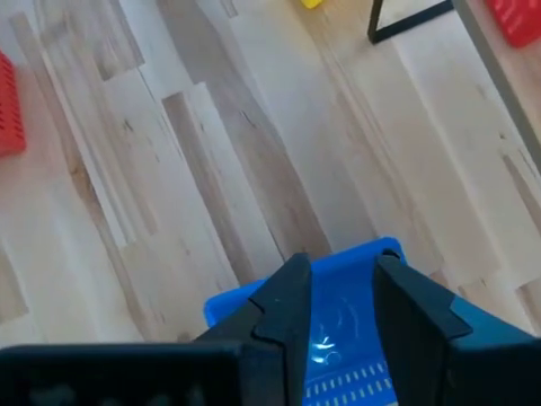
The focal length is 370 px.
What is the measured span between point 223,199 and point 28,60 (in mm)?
233

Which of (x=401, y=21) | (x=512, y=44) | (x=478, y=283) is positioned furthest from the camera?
(x=401, y=21)

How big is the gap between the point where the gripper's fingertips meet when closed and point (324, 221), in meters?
0.22

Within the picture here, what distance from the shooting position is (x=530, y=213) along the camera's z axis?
312 millimetres

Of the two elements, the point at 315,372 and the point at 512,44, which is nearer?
the point at 512,44

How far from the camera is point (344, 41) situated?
345 mm

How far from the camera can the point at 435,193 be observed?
0.32 metres

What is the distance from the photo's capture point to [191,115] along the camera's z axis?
351 millimetres

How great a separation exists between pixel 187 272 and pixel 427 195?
0.748ft

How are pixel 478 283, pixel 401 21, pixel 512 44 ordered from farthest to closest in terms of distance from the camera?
pixel 401 21
pixel 478 283
pixel 512 44

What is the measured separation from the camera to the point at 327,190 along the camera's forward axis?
1.088ft

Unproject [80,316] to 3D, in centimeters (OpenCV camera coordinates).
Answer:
(-16.8, 10.1, 34.1)

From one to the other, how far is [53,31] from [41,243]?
203 mm

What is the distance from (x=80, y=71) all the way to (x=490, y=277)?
427mm

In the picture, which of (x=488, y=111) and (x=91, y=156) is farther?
(x=91, y=156)

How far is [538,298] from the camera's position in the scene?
11.97 inches

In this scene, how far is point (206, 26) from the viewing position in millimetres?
359

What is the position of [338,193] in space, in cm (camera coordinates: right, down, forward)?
(6.3, -0.9, 33.1)

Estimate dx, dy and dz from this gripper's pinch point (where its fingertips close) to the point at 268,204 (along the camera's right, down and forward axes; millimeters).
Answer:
(-22, -18, 228)

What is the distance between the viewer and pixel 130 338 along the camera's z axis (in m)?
0.34

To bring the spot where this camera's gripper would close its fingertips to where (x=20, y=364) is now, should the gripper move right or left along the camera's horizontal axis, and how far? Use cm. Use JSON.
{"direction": "left", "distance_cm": 4.5}

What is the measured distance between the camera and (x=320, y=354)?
315mm

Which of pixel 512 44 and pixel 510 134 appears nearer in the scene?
pixel 512 44

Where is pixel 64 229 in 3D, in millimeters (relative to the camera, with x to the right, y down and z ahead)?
(-186, 24, 351)

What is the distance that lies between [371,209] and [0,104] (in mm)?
334

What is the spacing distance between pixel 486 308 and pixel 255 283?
207mm

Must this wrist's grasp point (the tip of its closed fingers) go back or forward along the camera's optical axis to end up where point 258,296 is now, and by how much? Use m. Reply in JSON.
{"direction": "back", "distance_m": 0.031}
